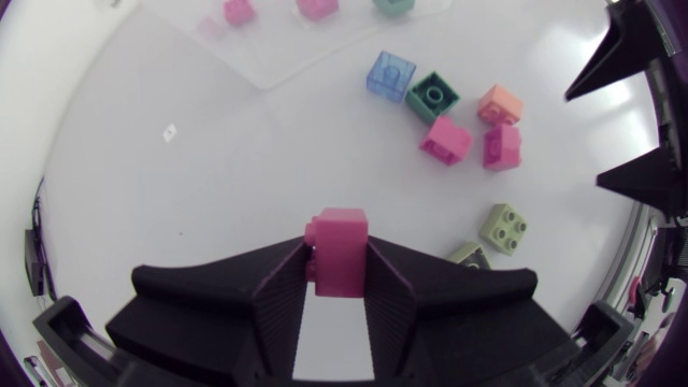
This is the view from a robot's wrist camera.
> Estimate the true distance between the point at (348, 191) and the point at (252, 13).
23.0 cm
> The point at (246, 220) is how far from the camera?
19.5 cm
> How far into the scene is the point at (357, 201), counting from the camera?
18.8 cm
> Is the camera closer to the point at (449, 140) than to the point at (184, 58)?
yes
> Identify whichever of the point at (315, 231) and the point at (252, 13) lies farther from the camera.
the point at (252, 13)
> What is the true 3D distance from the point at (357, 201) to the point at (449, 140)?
8.3 cm
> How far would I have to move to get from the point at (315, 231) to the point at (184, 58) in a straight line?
27.9 cm
